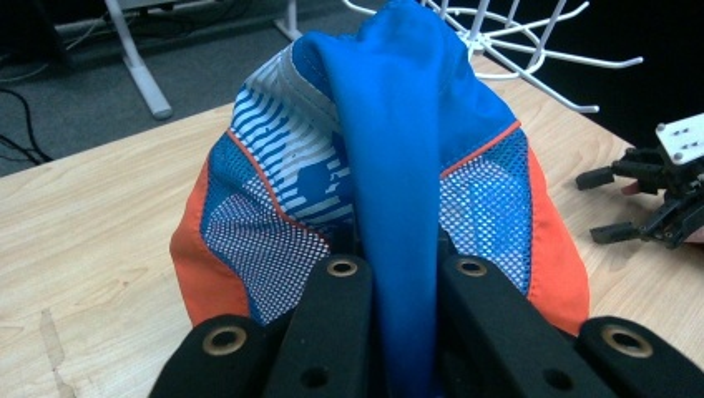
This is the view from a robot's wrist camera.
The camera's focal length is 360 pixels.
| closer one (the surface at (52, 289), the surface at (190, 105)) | the surface at (52, 289) |
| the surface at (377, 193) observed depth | 8.3 cm |
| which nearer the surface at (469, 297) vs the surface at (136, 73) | the surface at (469, 297) |
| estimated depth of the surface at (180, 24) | 185.3 cm |
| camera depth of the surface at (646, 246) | 41.7 cm |
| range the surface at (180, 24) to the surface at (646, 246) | 212.5 cm |
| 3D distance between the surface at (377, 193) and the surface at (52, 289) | 37.1 cm |
